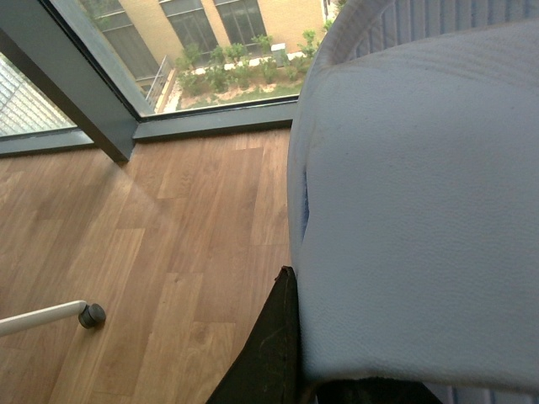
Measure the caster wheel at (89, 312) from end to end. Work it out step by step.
Real size ~ 5.4 cm
Opposite edges: (86, 305), (96, 325)
Size in the image = sqrt((96 - 86)**2 + (325 - 305)**2) = 22 px
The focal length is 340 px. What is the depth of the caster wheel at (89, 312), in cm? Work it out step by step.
Distance from the camera = focal length * real size / size in the image = 340 * 5.4 / 22 = 83.5 cm
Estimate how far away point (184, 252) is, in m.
0.872
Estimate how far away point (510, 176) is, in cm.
6.5
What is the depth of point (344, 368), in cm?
6.2
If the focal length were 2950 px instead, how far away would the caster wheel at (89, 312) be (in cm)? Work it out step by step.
Distance from the camera = focal length * real size / size in the image = 2950 * 5.4 / 22 = 724.1 cm
